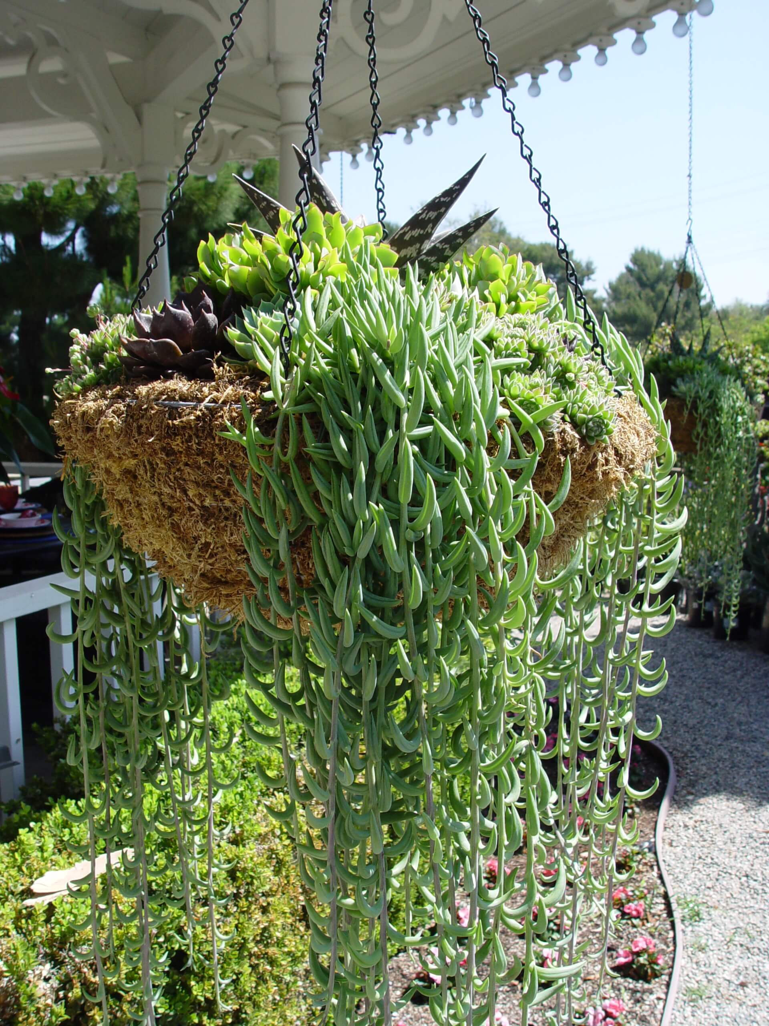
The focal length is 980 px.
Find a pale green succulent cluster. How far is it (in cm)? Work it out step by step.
Position in the image: (273, 257)
Edges: (185, 282), (383, 243)
Size in pixels = √((383 - 185)² + (282 - 243)²) = 202 px
Real size ≈ 15.3 cm
Distance from the camera = focal length × real size / size in pixels = 980 × 15.3 / 202 = 74.2 cm
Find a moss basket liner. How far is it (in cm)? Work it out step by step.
Position in the image: (207, 504)
Edges: (68, 455), (630, 479)
Size in pixels = √((630 - 68)² + (479 - 455)²) = 563 px
Real size ≈ 40.2 cm
Distance from the camera = focal length × real size / size in pixels = 980 × 40.2 / 563 = 70.0 cm
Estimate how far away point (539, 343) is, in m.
0.713
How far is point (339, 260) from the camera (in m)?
0.724
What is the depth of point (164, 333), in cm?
70.8
